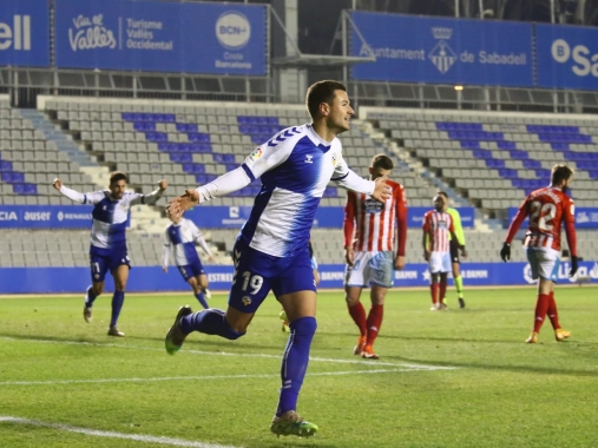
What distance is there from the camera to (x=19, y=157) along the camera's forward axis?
131 feet

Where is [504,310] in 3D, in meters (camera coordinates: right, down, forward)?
(3.81, 1.61, 23.52)

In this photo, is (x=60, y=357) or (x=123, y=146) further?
(x=123, y=146)

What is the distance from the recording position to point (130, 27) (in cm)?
4337

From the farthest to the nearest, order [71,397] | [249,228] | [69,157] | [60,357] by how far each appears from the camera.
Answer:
[69,157]
[60,357]
[71,397]
[249,228]

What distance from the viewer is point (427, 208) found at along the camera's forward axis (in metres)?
42.8

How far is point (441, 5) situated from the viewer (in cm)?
5069

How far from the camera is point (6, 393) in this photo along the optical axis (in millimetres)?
10020

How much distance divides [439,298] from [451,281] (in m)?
15.0

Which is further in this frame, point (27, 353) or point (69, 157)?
point (69, 157)

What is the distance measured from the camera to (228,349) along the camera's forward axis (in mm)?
14548

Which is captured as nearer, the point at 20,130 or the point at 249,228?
the point at 249,228

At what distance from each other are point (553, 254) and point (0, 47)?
29.9m

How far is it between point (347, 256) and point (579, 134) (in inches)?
1501

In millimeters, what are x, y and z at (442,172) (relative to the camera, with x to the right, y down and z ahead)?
(5180, -1847, 45699)

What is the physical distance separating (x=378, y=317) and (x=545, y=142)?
120ft

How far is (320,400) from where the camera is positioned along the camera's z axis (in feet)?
31.3

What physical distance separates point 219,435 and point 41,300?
24100 millimetres

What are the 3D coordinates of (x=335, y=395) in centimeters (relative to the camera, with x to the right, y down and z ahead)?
(28, 133, 983)

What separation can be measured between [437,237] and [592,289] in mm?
11232

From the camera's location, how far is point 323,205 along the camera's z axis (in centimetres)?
4162

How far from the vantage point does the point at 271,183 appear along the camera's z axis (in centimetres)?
814

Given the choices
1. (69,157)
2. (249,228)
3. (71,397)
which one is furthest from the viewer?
(69,157)
